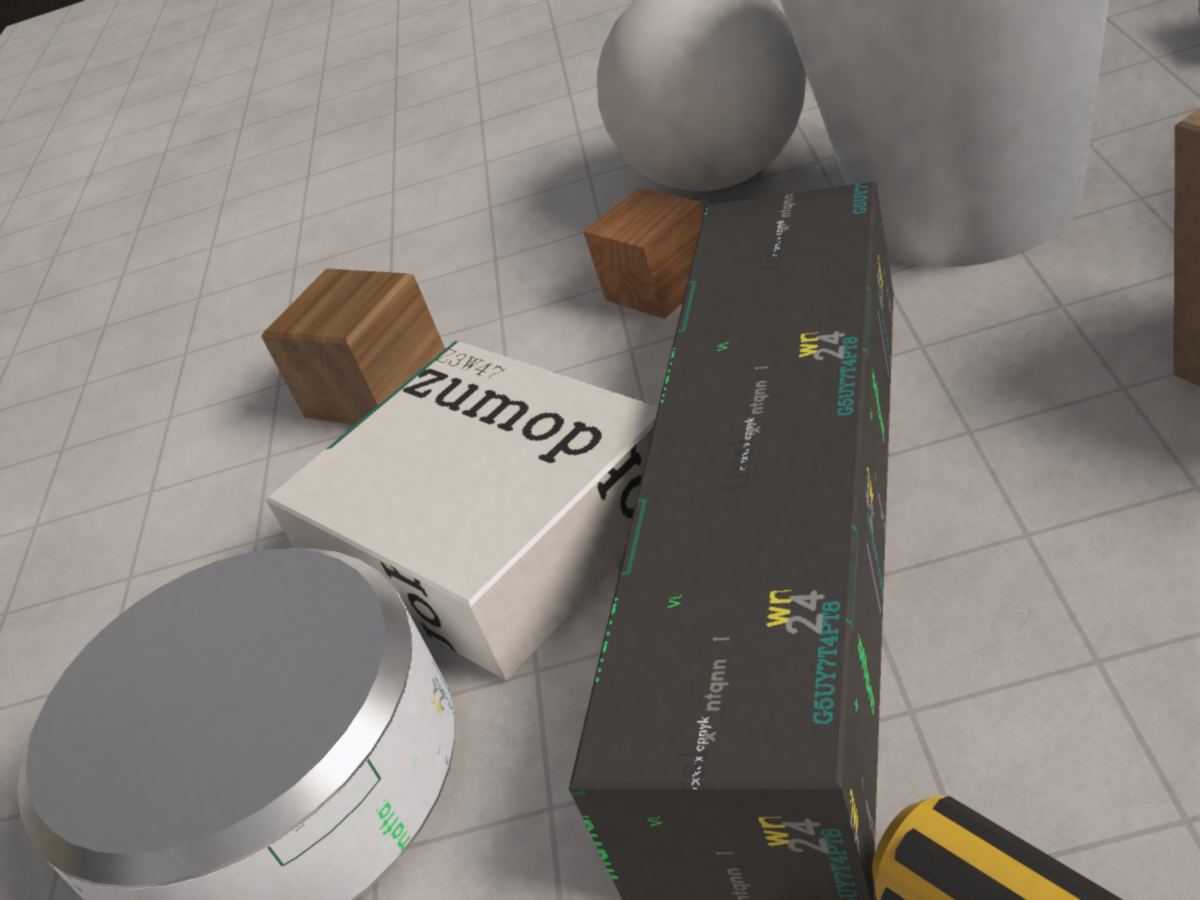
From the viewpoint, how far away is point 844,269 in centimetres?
31.1

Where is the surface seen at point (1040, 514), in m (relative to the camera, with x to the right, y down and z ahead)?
(0.097, 0.014, 0.286)

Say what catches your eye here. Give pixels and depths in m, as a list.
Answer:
- cube (646, 250): 0.368 m

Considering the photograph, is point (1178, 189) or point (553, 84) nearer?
point (1178, 189)

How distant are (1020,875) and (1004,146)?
198 millimetres

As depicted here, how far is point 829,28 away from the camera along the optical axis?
0.32 meters

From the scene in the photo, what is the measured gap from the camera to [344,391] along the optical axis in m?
0.37

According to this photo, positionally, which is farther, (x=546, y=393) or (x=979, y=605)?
(x=546, y=393)

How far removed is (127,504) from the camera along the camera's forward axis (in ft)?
1.27

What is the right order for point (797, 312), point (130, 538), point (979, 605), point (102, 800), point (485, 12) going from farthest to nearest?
point (485, 12), point (130, 538), point (797, 312), point (979, 605), point (102, 800)

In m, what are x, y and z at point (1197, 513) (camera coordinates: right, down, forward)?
(0.126, 0.013, 0.274)

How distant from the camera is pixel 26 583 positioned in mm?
370

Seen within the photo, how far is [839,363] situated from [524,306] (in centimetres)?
14.8

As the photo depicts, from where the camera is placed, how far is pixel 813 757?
21.0cm

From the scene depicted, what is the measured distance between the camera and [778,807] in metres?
0.21

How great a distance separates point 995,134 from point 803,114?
0.440ft

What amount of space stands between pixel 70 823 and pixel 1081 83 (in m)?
0.29

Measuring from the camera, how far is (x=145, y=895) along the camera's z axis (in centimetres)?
23.8
